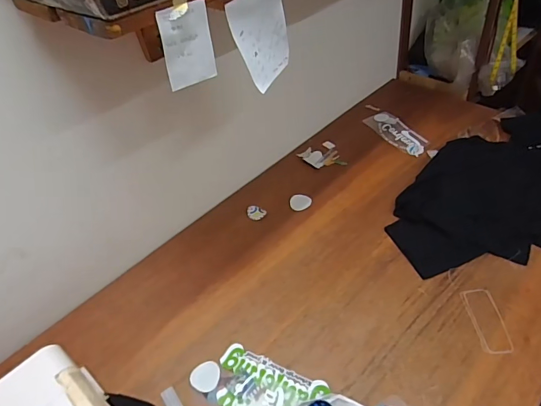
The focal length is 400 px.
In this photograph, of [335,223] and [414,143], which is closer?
[335,223]

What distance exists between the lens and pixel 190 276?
1.038 meters

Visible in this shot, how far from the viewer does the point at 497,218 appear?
1.031 meters

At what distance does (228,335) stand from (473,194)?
0.754 metres

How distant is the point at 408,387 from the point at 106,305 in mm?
717

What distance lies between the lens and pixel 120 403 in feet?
2.570

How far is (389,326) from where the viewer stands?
868 mm

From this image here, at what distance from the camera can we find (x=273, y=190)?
1218 millimetres

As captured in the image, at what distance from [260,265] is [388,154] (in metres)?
0.571

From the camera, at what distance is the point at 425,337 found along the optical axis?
84.0 centimetres

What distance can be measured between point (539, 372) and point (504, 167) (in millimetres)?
613

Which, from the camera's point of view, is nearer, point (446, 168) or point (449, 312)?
point (449, 312)

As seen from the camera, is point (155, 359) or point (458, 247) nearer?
point (155, 359)

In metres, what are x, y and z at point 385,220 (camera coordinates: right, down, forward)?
(0.315, 0.049, 1.083)

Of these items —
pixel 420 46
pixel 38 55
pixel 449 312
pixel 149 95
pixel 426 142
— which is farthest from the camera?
pixel 420 46

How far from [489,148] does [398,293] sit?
64.4 cm

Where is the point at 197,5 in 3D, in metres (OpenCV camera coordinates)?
(-0.097, -0.266, 0.553)

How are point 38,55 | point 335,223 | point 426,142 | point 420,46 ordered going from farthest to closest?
1. point 420,46
2. point 426,142
3. point 335,223
4. point 38,55

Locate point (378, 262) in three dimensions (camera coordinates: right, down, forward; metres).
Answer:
(0.271, 0.149, 1.000)

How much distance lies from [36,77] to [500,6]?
4.382 feet

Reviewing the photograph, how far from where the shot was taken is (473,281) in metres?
0.927

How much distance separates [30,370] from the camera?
0.714 metres

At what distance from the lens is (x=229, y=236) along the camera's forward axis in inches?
43.78
